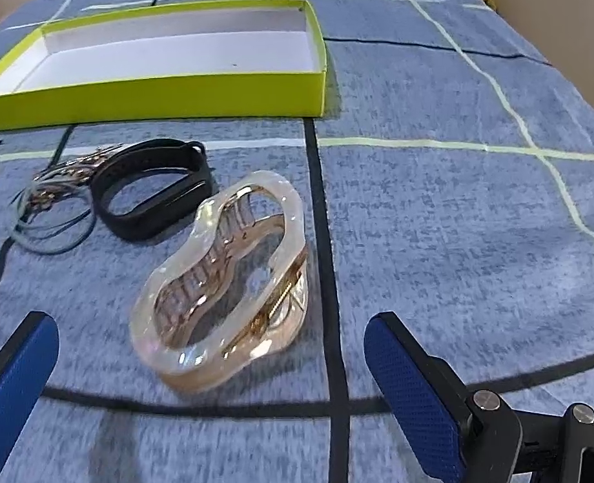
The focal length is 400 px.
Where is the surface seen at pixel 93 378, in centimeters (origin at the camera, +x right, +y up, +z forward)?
(-7.6, -5.5, 13.3)

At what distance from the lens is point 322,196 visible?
20.4cm

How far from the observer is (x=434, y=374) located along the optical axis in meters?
0.084

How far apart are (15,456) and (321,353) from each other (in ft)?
0.411

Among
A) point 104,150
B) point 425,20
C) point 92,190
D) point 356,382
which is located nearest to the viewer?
point 356,382

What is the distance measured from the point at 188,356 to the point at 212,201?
0.206 ft

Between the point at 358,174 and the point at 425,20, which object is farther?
the point at 425,20

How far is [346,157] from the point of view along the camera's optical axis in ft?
0.737

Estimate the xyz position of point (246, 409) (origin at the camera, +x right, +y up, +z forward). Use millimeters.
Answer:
(-15, -59, 131)

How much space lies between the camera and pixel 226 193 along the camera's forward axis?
6.08 inches

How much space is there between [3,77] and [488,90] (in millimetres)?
422

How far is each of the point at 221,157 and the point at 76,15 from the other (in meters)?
0.381

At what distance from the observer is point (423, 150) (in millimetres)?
234

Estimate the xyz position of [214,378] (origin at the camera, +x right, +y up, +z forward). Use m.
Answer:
(-0.027, -0.047, 0.129)

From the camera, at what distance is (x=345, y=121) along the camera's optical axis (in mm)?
248

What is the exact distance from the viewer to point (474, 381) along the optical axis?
0.141m

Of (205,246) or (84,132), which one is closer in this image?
(205,246)

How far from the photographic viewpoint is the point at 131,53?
0.307 meters

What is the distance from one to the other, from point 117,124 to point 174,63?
0.298ft

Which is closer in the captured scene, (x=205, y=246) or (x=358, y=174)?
(x=205, y=246)

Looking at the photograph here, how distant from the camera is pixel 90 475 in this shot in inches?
4.21

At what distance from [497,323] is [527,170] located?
0.124 metres

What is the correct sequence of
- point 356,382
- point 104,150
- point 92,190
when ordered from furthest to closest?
point 104,150, point 92,190, point 356,382
